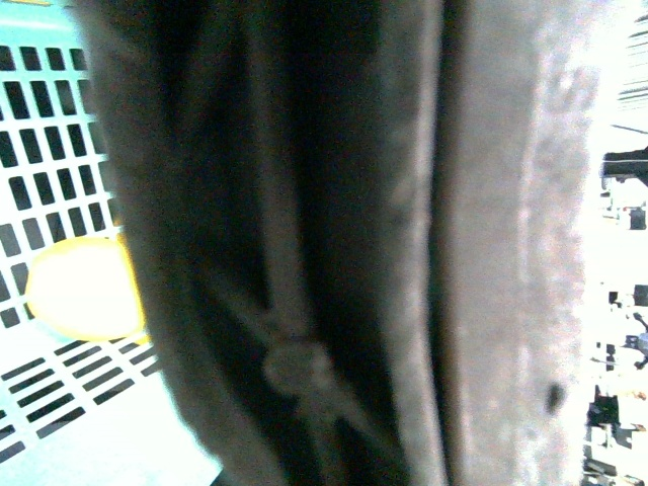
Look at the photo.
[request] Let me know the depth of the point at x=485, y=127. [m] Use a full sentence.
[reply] The point at x=485, y=127 has a depth from the camera of 0.070 m.
